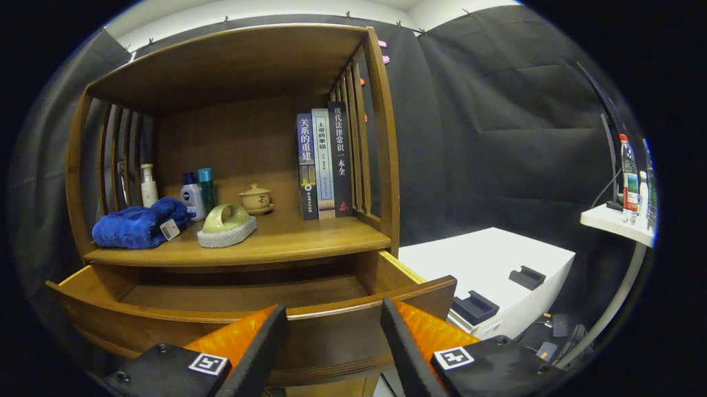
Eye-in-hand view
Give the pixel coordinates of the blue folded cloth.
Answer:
x=139, y=225
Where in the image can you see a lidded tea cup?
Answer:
x=256, y=199
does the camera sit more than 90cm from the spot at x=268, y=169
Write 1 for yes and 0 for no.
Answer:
0
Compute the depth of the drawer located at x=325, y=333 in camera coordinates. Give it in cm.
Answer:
12.4cm.
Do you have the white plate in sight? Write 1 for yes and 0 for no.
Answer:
0
